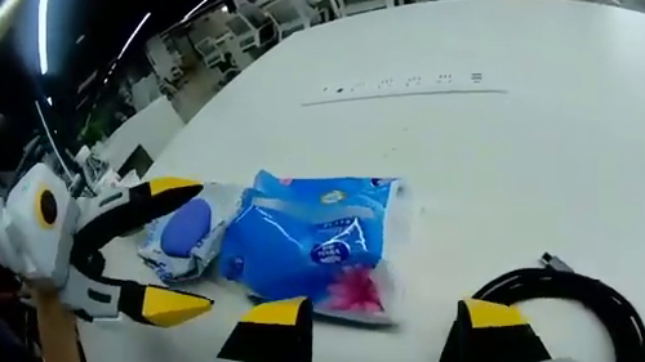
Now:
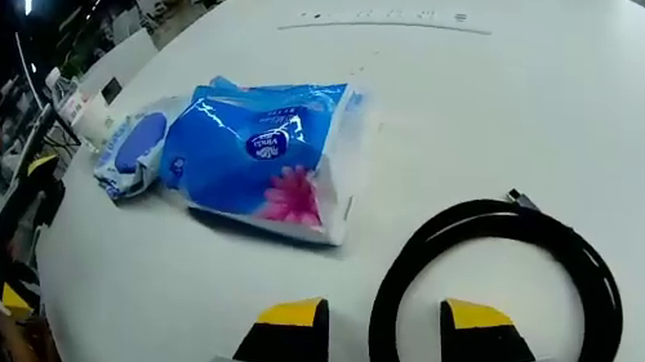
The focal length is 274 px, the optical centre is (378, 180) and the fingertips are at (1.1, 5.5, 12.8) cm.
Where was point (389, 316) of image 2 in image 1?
out of view
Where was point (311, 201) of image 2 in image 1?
[371, 292]
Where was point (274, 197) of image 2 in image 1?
[337, 291]
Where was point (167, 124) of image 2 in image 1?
[213, 215]
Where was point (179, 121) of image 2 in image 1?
[236, 224]
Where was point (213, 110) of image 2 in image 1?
[272, 218]
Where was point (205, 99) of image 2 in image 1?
[260, 205]
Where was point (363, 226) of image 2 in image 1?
[417, 304]
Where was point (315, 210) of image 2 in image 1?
[376, 300]
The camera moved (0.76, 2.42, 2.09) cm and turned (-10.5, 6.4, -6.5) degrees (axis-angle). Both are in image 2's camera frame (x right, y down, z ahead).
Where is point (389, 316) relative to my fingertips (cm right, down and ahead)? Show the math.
Match in image 1: out of view, so can't triangulate
Estimated depth: about 11.4 cm
Right of the camera: about 0.5 cm
Down from the camera: about 6.2 cm
Offset = (right, down, depth) - fingertips = (0.5, 6.2, 11.4) - (1.1, 5.5, 12.8) = (-0.6, 0.7, -1.4) cm
Is that point where the fingertips would close? yes
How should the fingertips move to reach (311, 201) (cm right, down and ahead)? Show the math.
Match in image 1: (371, 292)
Lens distortion: too large to triangulate
Estimated depth: about 13.3 cm
Right of the camera = (x - centre x) * depth / focal length = (311 - 378) * 13.3 / 274 = -3.3 cm
Down from the camera = (y - centre y) * depth / focal length = (201 - 180) * 13.3 / 274 = 1.0 cm
Offset = (right, down, depth) - fingertips = (-3.3, 1.0, 13.3) - (1.1, 5.5, 12.8) = (-4.4, -4.5, 0.5) cm
Is that point where the fingertips would close? no
